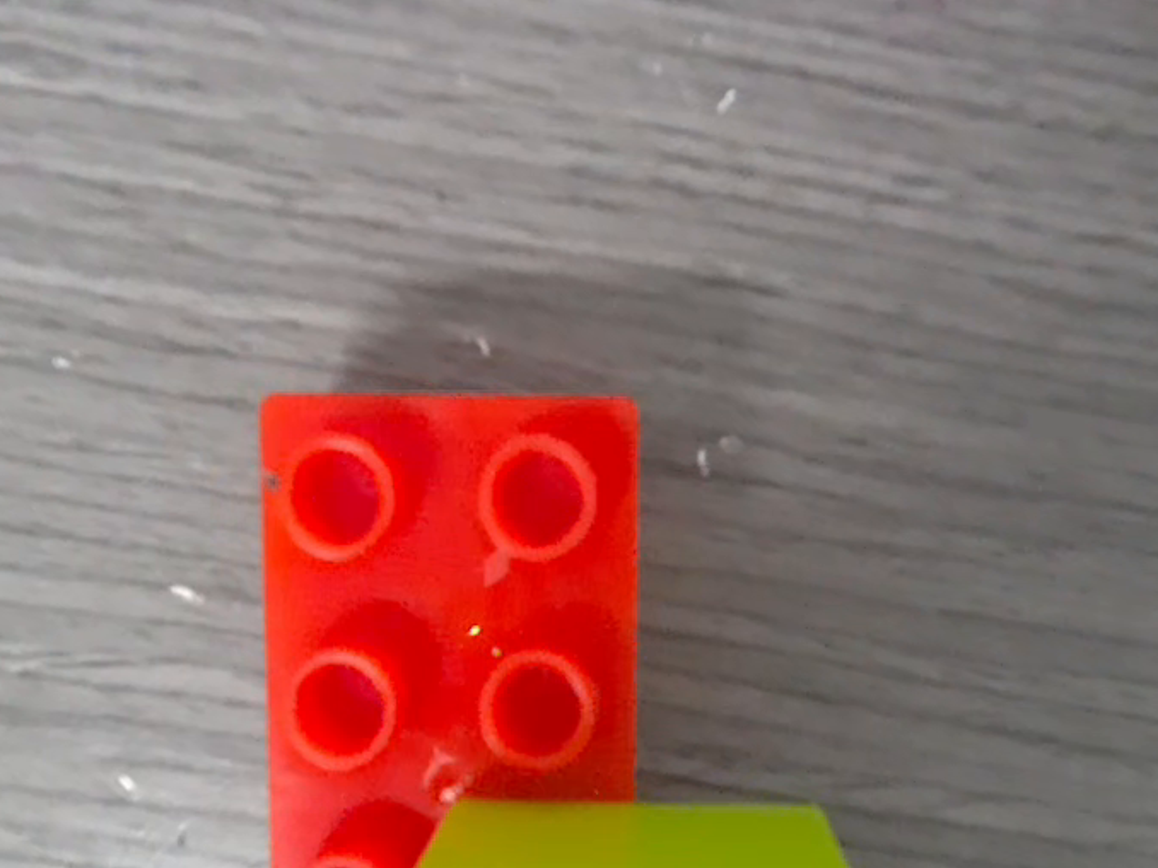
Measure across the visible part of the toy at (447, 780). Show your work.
Physical size ~ 3.0 cm
Edge pixels: (272, 780), (632, 780)
Size in the image = 632 - 272 = 360 px
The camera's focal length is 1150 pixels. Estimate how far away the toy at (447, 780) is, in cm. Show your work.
Depth = focal length * physical size / size in the image = 1150 * 3.0 / 360 = 9.6 cm
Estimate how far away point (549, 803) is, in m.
0.09
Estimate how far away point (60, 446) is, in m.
0.11
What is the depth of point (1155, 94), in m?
0.11
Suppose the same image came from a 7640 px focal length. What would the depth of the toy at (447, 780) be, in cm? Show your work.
Depth = focal length * physical size / size in the image = 7640 * 3.0 / 360 = 63.7 cm
